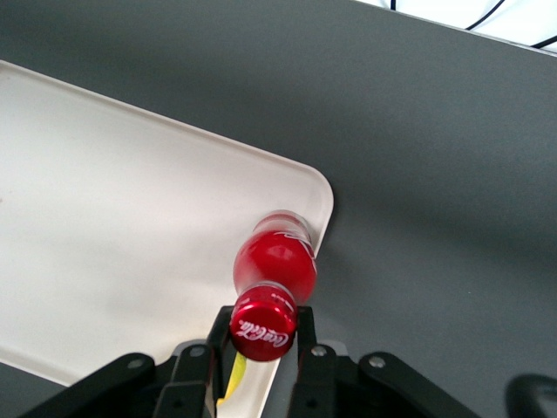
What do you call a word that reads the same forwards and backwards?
A palindrome
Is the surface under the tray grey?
Yes, the surface under the tray is dark grey.
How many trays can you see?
One tray
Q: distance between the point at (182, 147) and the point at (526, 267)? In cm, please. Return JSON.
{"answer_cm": 35.1}
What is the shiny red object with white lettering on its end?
A Coca-Cola bottle
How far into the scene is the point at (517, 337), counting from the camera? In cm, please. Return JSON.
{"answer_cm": 31.3}
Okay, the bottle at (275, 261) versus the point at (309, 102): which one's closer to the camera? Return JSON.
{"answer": "bottle at (275, 261)"}
